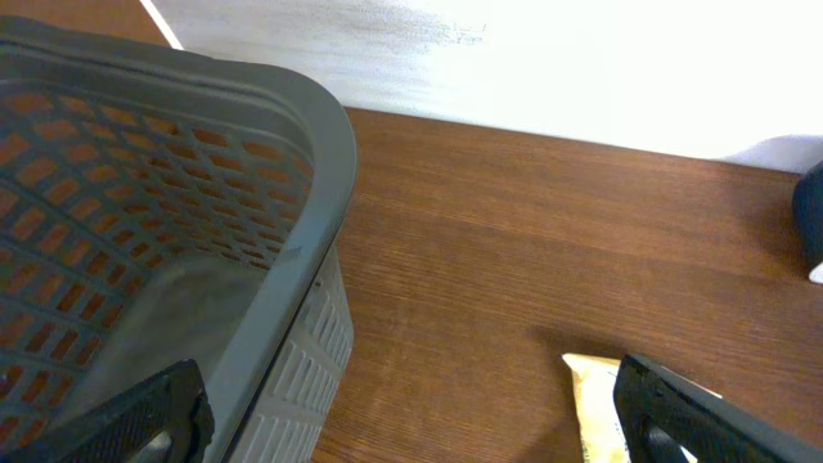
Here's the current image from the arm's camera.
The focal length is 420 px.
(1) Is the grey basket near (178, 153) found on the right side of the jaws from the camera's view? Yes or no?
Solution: no
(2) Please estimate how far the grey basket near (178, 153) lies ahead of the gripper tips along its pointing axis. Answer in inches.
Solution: 8.4 in
